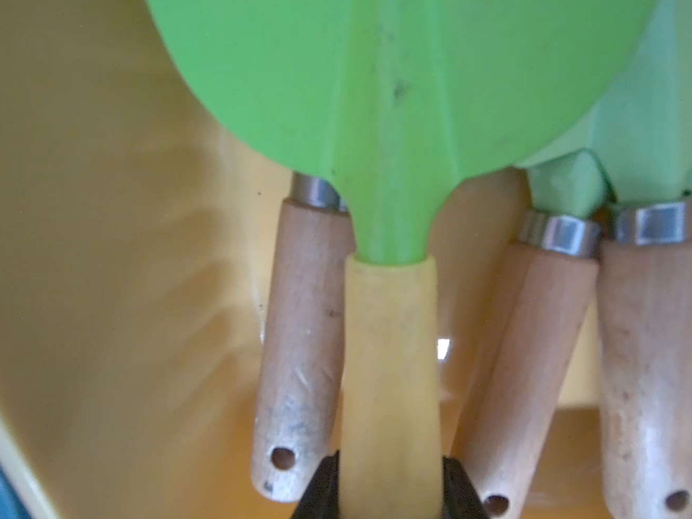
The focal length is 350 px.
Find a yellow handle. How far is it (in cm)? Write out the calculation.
Pixel: (390, 435)
Endpoints: (342, 419), (439, 419)
Size in the image = 439 − 342 = 97 px
Real size ≈ 1.9 cm
Distance = focal length × real size / size in the image = 350 × 1.9 / 97 = 6.9 cm
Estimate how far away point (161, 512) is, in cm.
9.2
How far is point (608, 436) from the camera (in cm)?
9.4
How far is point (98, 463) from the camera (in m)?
0.07
